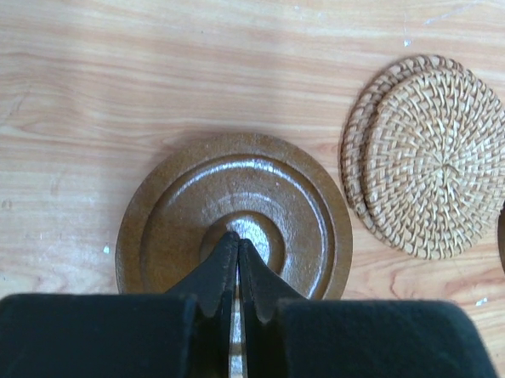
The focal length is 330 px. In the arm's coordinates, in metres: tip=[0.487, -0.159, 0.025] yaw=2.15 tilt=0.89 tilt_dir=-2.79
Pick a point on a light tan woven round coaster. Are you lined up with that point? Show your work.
Light tan woven round coaster: pixel (434, 188)
Where the gripper would land, going straight down: (232, 241)
Error right in the picture ~ 0.104 m
Error up in the picture ~ 0.029 m
Picture right, in the arm's axes = (cos(yaw), sin(yaw)) = (cos(2.15), sin(2.15)) = (-0.547, 0.837)
Picture up, in the arm's axes = (-sin(yaw), cos(yaw)) = (-0.837, -0.547)
Move = error right * picture right + error up * picture up = 0.104 * (-0.547, 0.837) + 0.029 * (-0.837, -0.547) = (-0.081, 0.071) m
Target = tip + move = (0.487, -0.159) + (-0.081, 0.071) = (0.406, -0.088) m
Length of the move = sqrt((-0.081)**2 + 0.071**2) = 0.108 m
Lined up (within 0.02 m)? 0.108 >= 0.02, so no
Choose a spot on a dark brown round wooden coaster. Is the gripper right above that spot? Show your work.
Dark brown round wooden coaster: pixel (252, 185)
Where the gripper would land, going straight down: (232, 241)
Error right in the picture ~ 0.005 m
Error up in the picture ~ 0.026 m
Picture right, in the arm's axes = (cos(yaw), sin(yaw)) = (cos(2.15), sin(2.15)) = (-0.547, 0.837)
Picture up, in the arm's axes = (-sin(yaw), cos(yaw)) = (-0.837, -0.547)
Move = error right * picture right + error up * picture up = 0.005 * (-0.547, 0.837) + 0.026 * (-0.837, -0.547) = (-0.024, -0.010) m
Target = tip + move = (0.487, -0.159) + (-0.024, -0.010) = (0.463, -0.169) m
Length of the move = sqrt((-0.024)**2 + (-0.010)**2) = 0.026 m
Lined up (within 0.02 m)? 0.026 >= 0.02, so no
